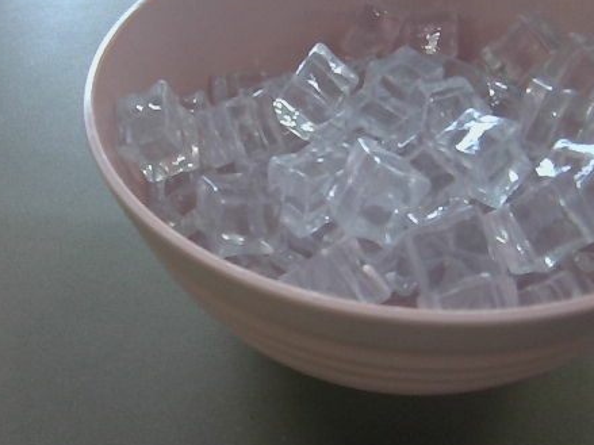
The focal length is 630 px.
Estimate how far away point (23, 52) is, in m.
0.398
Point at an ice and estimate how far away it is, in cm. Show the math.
Location: (156, 129)
Endpoints: (143, 94), (170, 176)
Size in the image = √((170 − 143)² + (176 − 94)²) = 86 px
Physical size ≈ 2.9 cm
Distance from the camera = focal length × physical size ÷ size in the image = 630 × 2.9 ÷ 86 = 21.2 cm
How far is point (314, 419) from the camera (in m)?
0.220
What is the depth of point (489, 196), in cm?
19.8
